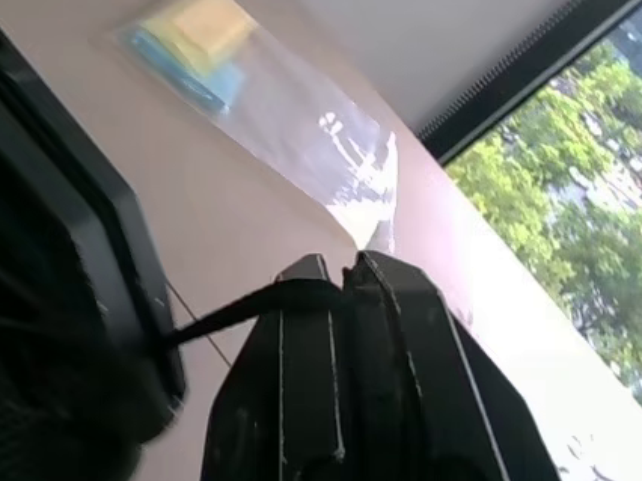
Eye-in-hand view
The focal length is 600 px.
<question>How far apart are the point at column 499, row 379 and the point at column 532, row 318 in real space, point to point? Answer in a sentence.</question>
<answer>From the point at column 499, row 379 to the point at column 532, row 318 it is 55.3cm.</answer>
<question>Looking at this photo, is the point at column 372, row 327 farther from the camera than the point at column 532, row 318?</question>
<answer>No.</answer>
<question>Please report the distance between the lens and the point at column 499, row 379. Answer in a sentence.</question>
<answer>Looking through the camera, the point at column 499, row 379 is about 6.9cm away.</answer>
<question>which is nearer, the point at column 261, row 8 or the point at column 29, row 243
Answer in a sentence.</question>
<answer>Between the point at column 261, row 8 and the point at column 29, row 243, the lens is nearest to the point at column 29, row 243.</answer>
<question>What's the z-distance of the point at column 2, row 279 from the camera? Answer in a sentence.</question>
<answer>The camera's distance to the point at column 2, row 279 comes out to 7.0cm.</answer>
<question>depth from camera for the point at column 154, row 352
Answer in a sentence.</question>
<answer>From where the picture was taken, the point at column 154, row 352 is about 8.3cm away.</answer>
